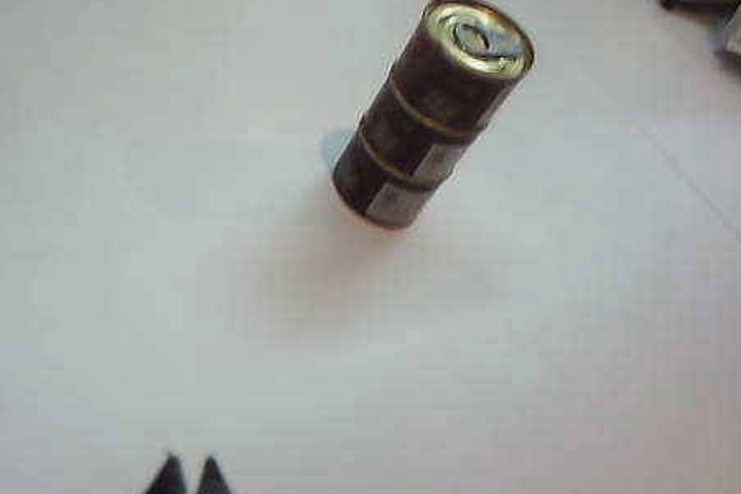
Would moving the gripper 60 cm in its pointing direction leave it still before the gold lid? (yes/no)

No

Does the hand's line of travel pass the gold lid at a distance of 5 cm or less? (yes/no)

No

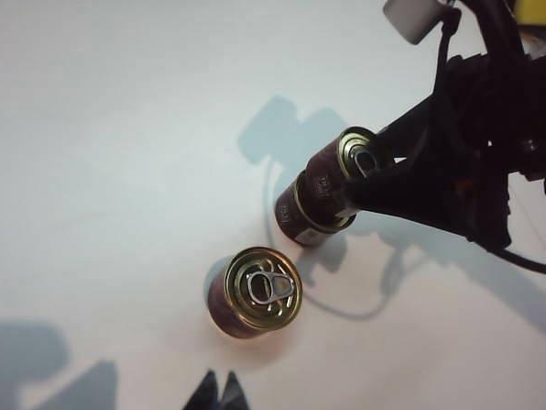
Would moving the gripper 30 cm in its pointing direction leave it still before the can seen at (x=256, y=293)? (yes/no)

No

Does the hand's line of travel pass the can seen at (x=256, y=293) at a distance of 4 cm or less? (yes/no)

No

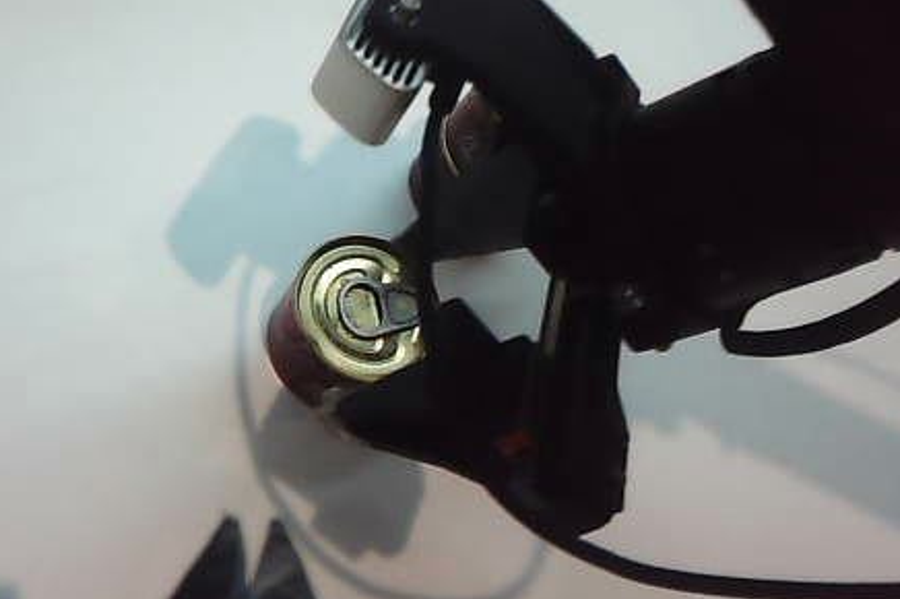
Would moving the gripper 30 cm in its pointing direction leave it still before the can seen at (x=345, y=327)? (yes/no)

No

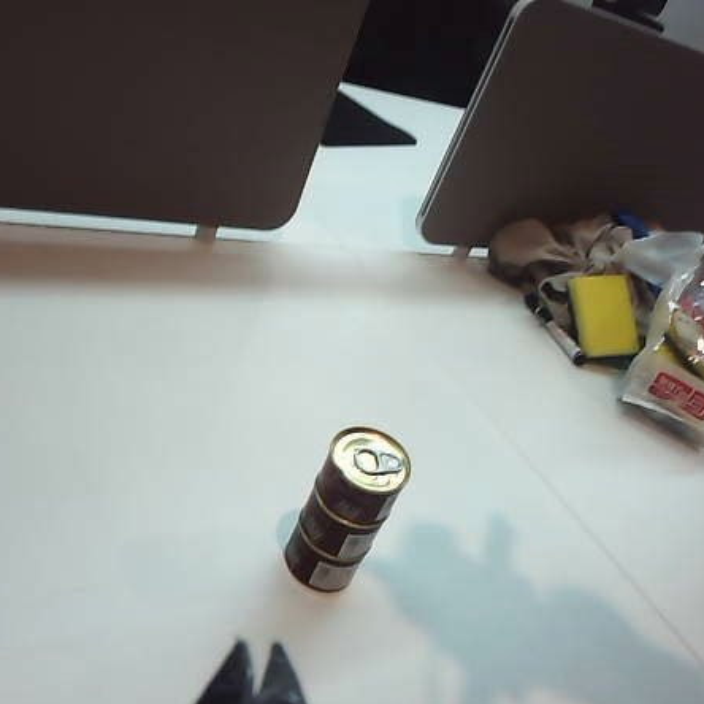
Would moving the gripper 48 cm in its pointing direction leave it still before the gold lid seen at (x=371, y=460)? (yes/no)

No

